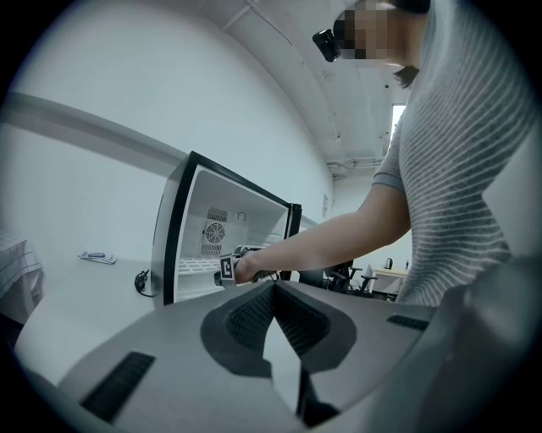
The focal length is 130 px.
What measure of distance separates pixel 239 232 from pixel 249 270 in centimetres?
34.3

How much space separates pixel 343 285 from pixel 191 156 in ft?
6.679

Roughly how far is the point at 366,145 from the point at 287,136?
204.0 centimetres

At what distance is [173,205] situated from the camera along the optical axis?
211 mm

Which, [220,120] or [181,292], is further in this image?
[220,120]

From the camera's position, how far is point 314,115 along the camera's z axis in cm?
181.2

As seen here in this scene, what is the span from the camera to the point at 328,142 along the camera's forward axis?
2344mm

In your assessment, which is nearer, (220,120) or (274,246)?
(274,246)

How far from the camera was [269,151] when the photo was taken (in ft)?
4.410

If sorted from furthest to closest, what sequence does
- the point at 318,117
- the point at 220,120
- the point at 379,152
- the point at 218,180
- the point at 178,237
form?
the point at 379,152
the point at 318,117
the point at 220,120
the point at 218,180
the point at 178,237

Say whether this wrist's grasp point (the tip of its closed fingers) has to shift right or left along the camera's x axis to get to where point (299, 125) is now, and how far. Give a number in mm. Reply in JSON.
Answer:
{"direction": "right", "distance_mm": 457}

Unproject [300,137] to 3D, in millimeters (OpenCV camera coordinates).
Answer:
(468, -1314, 1867)

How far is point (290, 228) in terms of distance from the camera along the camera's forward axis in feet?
1.708

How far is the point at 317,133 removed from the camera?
7.184ft

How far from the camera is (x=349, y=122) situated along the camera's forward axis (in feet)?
6.114

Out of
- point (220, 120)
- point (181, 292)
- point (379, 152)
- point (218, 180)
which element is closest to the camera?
point (218, 180)

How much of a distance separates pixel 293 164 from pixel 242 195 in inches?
61.83

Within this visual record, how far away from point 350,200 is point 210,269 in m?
3.828

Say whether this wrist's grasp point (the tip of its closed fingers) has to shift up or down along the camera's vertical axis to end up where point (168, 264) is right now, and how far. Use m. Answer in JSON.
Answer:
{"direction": "down", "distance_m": 0.037}

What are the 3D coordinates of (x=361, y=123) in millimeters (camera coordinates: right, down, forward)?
(1686, -1784, 1787)

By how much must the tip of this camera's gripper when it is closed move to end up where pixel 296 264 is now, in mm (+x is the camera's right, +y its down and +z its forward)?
(41, 37, 126)

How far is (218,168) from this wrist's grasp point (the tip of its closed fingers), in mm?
264

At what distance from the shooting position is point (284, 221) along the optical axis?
1.709 feet

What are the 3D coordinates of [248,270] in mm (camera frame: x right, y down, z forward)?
(-51, 118, 272)

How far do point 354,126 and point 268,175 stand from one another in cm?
216.9

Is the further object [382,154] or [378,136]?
[382,154]

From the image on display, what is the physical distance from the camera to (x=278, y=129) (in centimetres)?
142.4
